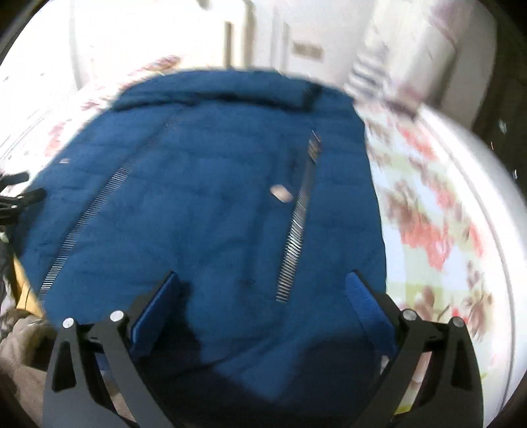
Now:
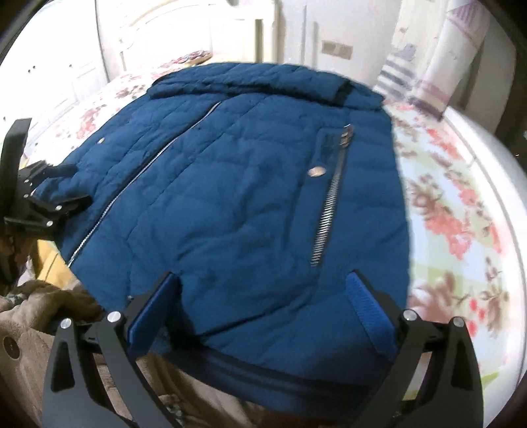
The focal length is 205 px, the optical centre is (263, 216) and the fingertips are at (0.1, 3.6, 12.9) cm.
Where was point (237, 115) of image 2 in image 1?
[196, 129]
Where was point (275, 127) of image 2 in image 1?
[235, 141]
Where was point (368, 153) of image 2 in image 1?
[337, 164]
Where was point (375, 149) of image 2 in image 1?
[344, 159]
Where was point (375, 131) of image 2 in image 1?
[345, 137]
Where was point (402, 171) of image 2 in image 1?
[375, 179]
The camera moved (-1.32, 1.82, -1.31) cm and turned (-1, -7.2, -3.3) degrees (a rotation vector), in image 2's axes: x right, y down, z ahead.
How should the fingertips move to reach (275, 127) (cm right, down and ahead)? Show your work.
Match in image 1: (235, 141)
Lens distortion: too large to triangulate
Estimated depth ≈ 22.0 cm
Right of the camera ≈ 1.4 cm
Down from the camera ≈ -10.3 cm
From the fingertips = (right, down, depth) − fingertips = (1.4, -10.3, 22.0) − (0.1, 3.6, 12.9) = (1.3, -13.9, 9.1) cm
Between the fingers? no
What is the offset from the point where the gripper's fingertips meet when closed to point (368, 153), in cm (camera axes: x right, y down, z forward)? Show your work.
Match in image 1: (337, 164)
Lens distortion: too large to triangulate
Estimated depth ≈ 19.6 cm
Right of the camera ≈ 11.6 cm
Down from the camera ≈ -7.0 cm
From the fingertips = (right, down, depth) − fingertips = (11.6, -7.0, 19.6) − (0.1, 3.6, 12.9) = (11.5, -10.6, 6.7) cm
Between the fingers? no
